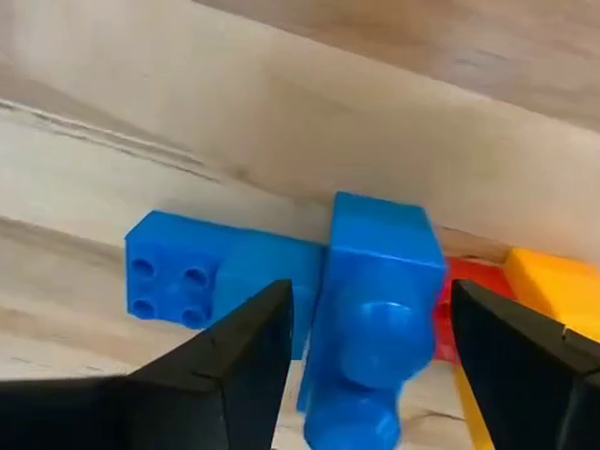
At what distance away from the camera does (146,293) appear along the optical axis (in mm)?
136

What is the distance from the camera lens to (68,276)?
0.165 metres

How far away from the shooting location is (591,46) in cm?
10.9

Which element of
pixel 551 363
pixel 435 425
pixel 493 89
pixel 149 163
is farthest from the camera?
pixel 435 425

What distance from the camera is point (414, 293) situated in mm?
98

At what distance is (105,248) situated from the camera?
157mm

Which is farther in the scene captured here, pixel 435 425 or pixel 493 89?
pixel 435 425

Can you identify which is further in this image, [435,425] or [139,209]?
[435,425]

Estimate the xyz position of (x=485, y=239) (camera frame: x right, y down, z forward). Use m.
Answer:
(0.067, 0.005, 0.140)

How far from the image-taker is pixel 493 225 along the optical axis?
0.450ft

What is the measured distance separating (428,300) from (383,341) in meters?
0.019

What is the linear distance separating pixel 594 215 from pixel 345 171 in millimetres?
88

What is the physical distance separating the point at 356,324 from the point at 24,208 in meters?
0.129

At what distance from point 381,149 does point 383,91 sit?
0.018 metres

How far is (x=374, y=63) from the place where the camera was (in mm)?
118

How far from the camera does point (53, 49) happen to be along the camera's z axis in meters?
0.126

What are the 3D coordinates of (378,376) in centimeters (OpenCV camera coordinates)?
(1.9, 3.6, 9.5)
